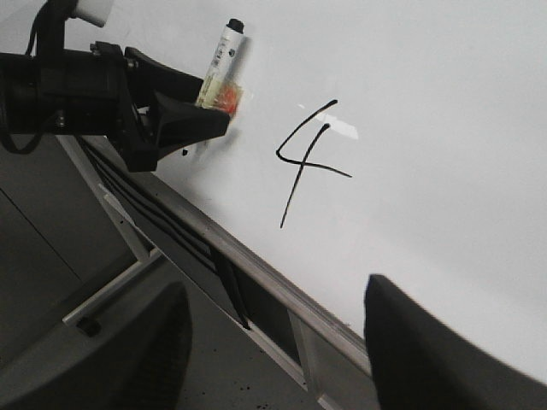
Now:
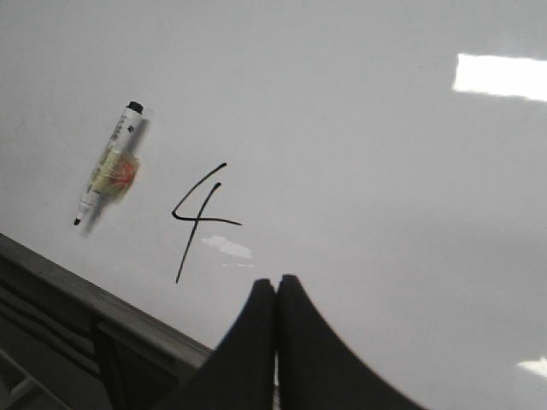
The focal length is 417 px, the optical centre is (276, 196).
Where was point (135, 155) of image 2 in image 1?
[237, 82]
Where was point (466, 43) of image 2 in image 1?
out of view
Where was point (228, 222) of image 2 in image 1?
[336, 172]
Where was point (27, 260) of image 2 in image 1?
[145, 180]
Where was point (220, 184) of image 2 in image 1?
[328, 125]
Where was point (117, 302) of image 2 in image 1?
[225, 235]
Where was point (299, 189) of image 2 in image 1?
[425, 143]
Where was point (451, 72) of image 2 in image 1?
out of view
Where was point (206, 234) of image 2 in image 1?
[311, 181]
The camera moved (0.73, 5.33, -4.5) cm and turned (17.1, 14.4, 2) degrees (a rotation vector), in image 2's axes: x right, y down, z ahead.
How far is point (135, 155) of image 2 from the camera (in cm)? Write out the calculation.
In image 1: (237, 82)
Lens distortion: small
Without the rotation = (237, 82) rotated by (-17.1, -14.4, -2) degrees = (127, 210)
Parallax in y = 210 - 155 = 55 px
Pixels from centre = 210 - 196 = 14 px
Depth = (focal length * move down - pixels from centre * move ahead) / parallax = (417 * 5.33 - 14 * (-4.5)) / 55 = (2222.61 - (-63)) / 55 = 2285.61 / 55 = 41.6 cm
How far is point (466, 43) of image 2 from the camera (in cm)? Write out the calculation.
In image 1: out of view, so can't triangulate
Estimated depth ~ 29.3 cm
